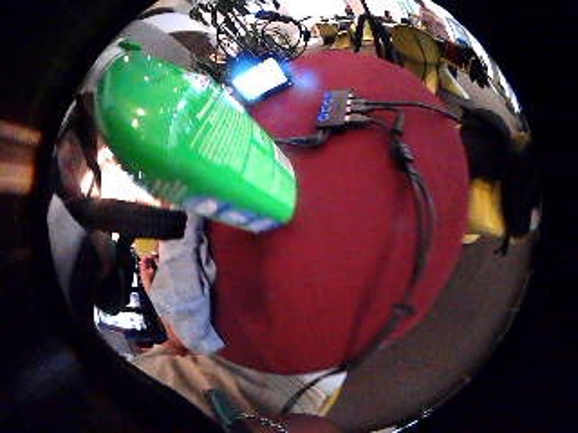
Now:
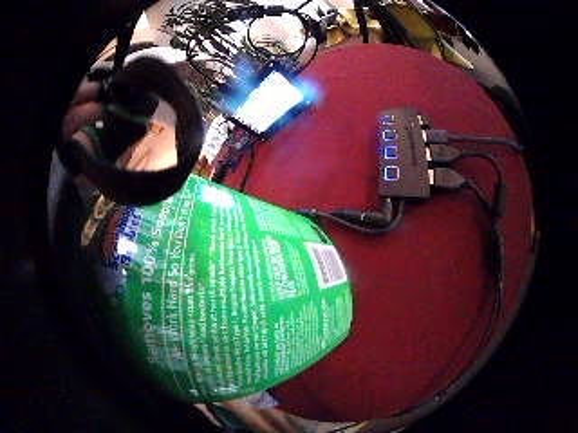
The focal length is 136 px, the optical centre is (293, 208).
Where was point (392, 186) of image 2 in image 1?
[323, 122]
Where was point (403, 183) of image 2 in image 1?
[329, 120]
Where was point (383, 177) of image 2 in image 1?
[319, 119]
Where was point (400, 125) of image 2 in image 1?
[336, 96]
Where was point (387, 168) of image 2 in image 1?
[322, 115]
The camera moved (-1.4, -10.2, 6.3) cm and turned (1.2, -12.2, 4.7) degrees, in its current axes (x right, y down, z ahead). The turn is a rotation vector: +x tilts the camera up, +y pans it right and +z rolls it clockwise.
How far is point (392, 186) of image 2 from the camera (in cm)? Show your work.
In image 1: (323, 122)
Lens distortion: too large to triangulate
Depth by eye ≈ 9.4 cm
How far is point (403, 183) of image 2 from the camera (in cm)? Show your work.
In image 1: (329, 120)
Lens distortion: too large to triangulate
Depth by eye ≈ 8.8 cm
